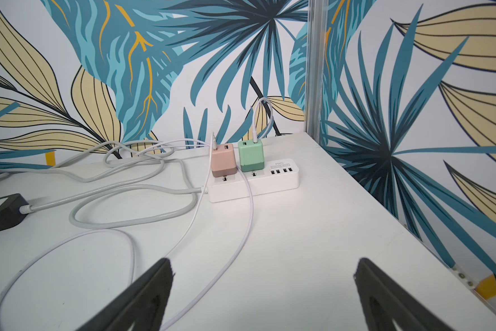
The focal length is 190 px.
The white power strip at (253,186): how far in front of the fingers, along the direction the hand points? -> ~21.0 cm
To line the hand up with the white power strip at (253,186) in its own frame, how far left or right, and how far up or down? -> left: 1.8 cm, then down: 9.7 cm
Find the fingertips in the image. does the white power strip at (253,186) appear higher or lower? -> higher
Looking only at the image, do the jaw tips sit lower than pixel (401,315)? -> no
